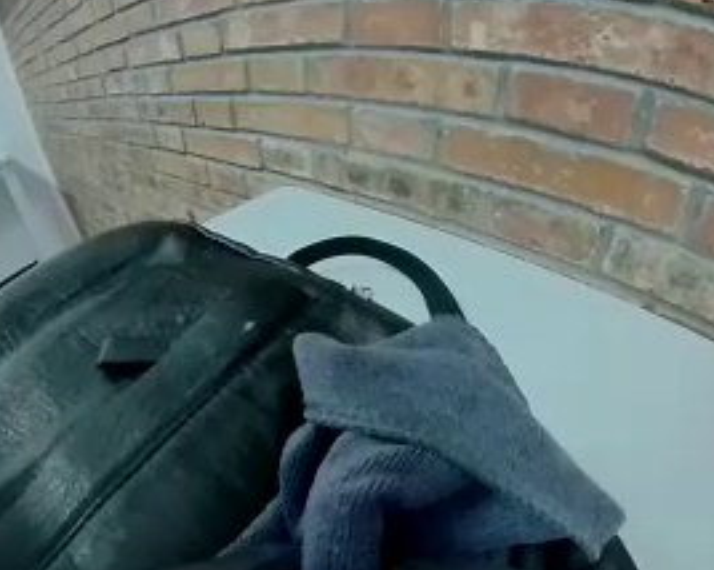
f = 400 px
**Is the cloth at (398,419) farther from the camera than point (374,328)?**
No

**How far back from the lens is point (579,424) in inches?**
About 9.8 in

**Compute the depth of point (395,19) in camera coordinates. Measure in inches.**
About 14.7 in

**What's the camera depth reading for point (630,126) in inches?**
About 11.3 in

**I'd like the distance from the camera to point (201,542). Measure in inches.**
About 3.7 in

